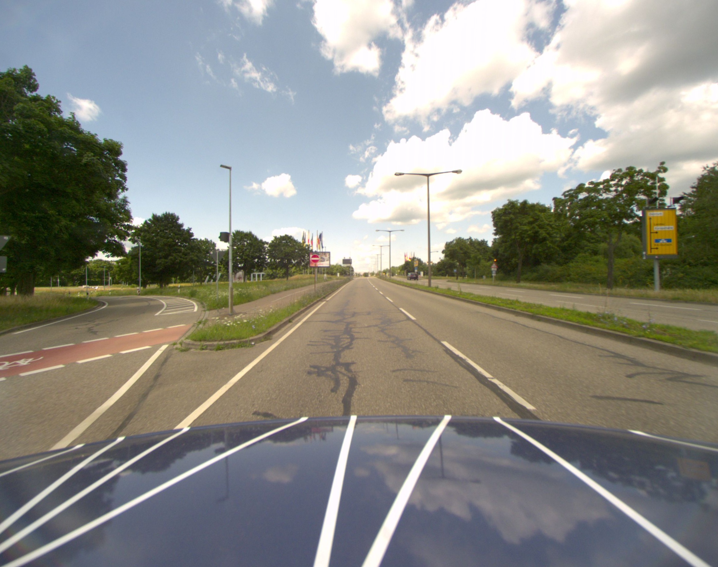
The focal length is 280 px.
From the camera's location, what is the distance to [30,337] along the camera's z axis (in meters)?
9.39

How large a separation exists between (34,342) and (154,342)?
4.39m

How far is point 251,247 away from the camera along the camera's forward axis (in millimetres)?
68508

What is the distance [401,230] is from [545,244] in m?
29.0

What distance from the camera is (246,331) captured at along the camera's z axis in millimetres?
7505

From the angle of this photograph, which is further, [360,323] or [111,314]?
[111,314]

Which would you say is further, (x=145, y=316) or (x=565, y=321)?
(x=145, y=316)

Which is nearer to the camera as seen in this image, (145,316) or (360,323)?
(360,323)

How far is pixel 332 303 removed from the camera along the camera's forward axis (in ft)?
52.2

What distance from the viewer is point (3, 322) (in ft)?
36.1

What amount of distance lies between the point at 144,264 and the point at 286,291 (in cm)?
4190

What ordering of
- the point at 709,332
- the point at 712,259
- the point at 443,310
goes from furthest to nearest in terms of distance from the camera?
1. the point at 712,259
2. the point at 443,310
3. the point at 709,332

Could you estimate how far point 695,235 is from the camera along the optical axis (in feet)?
72.7

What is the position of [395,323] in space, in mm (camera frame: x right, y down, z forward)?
(1243, 1360, 9537)

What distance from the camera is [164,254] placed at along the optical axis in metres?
48.2

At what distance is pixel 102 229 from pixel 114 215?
153 cm

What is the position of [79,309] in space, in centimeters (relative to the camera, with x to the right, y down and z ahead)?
(-1697, 157, 1660)

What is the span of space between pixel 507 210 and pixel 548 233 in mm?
4775

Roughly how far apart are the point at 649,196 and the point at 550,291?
31.7ft

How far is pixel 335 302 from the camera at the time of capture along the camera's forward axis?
650 inches

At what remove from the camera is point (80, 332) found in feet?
32.3

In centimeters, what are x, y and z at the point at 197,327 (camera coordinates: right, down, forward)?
(-576, 155, 983)

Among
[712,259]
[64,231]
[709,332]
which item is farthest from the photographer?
[712,259]
